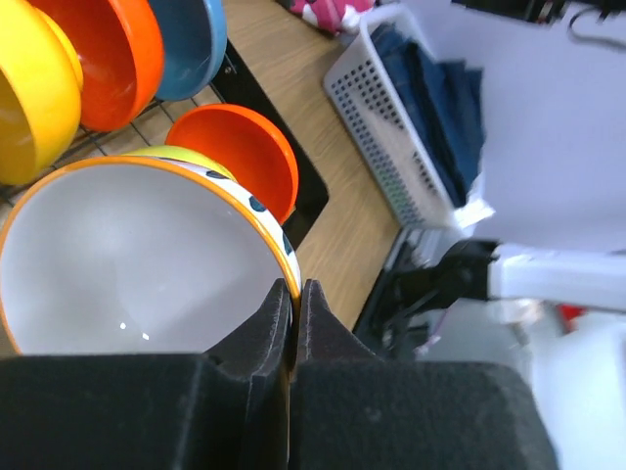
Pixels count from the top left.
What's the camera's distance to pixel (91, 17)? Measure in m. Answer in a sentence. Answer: Seen from the camera, pixel (91, 17) lies at a depth of 0.231 m.
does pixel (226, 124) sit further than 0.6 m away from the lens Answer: No.
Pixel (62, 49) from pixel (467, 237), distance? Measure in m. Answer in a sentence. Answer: The distance separating pixel (62, 49) and pixel (467, 237) is roughly 0.534 m.
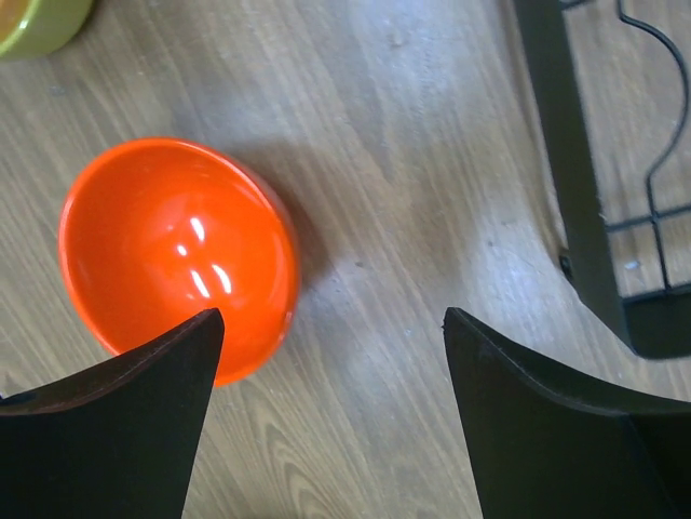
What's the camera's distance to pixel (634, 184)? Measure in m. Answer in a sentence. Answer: Seen from the camera, pixel (634, 184) lies at a depth of 0.192 m.
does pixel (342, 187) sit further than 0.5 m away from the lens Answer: No.
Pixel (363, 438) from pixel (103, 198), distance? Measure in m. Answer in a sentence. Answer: The distance separating pixel (363, 438) and pixel (103, 198) is roughly 0.192 m.
